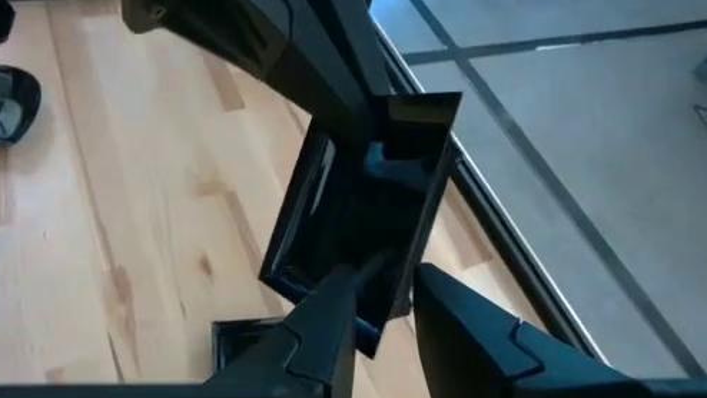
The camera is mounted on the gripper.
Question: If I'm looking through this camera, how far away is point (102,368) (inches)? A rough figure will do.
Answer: about 13 in

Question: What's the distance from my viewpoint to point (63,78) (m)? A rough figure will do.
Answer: about 0.47 m

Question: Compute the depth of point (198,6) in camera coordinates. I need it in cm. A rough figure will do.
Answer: about 14 cm

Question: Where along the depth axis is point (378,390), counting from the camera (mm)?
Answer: about 375 mm

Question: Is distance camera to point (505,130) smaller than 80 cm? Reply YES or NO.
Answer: NO

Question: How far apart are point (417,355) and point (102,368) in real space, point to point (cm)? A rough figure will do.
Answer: about 25 cm

